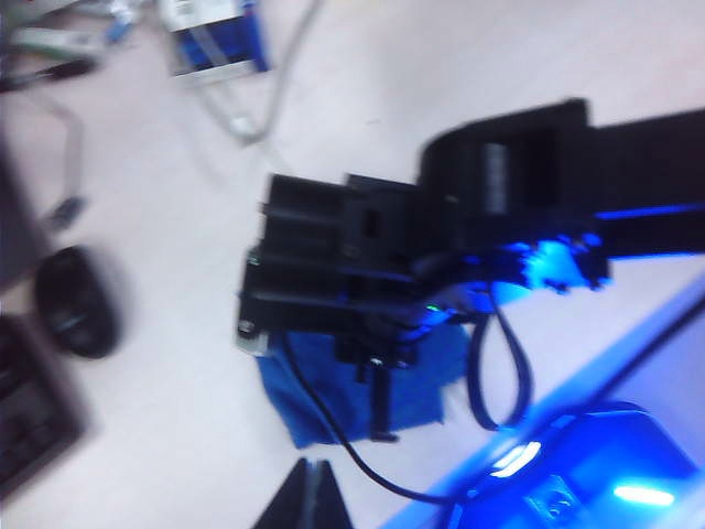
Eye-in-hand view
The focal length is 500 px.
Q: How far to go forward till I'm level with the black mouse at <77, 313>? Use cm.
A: 29.4 cm.
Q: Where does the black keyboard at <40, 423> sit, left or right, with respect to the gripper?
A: Left.
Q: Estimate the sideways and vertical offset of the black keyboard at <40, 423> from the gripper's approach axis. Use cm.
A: Left: 26.1 cm, down: 23.9 cm.
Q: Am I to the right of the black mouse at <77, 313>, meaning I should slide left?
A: Yes.
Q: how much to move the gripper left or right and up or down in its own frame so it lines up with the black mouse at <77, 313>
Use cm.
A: Left: 24.0 cm, down: 16.8 cm.
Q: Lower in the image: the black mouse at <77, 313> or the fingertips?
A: The fingertips.
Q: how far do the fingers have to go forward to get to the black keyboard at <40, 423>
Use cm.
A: 23.5 cm.
